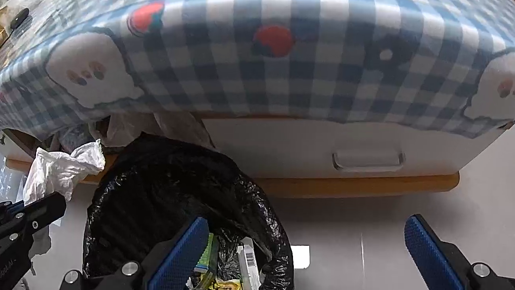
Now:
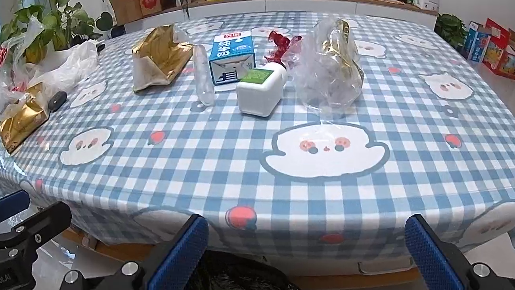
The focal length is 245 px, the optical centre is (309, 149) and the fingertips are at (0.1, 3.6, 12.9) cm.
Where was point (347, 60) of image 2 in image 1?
out of view
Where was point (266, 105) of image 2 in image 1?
out of view
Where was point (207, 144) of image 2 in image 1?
out of view
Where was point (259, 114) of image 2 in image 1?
out of view
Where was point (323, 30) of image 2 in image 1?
out of view
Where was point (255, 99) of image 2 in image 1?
out of view
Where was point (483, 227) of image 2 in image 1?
[503, 81]
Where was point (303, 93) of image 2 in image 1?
out of view
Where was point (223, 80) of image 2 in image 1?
out of view
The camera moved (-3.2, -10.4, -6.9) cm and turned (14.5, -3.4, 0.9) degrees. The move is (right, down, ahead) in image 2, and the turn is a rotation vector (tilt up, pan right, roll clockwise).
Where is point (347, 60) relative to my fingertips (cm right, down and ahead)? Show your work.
Same point in image 1: out of view, so can't triangulate
Depth by eye ~ 26.7 cm
Right of the camera ~ 4.4 cm
Down from the camera ~ -10.3 cm
From the fingertips = (right, down, depth) - fingertips = (4.4, -10.3, 26.7) - (0.1, 3.6, 12.9) = (4.3, -13.9, 13.8) cm
If I closed now, would that point be between the fingertips? no
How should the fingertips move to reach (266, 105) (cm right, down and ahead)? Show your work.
Same point in image 1: out of view, so can't triangulate
Depth by eye ~ 26.2 cm
Right of the camera ~ -4.7 cm
Down from the camera ~ -4.9 cm
From the fingertips = (right, down, depth) - fingertips = (-4.7, -4.9, 26.2) - (0.1, 3.6, 12.9) = (-4.8, -8.5, 13.3) cm
If I closed now, would that point be between the fingertips? no
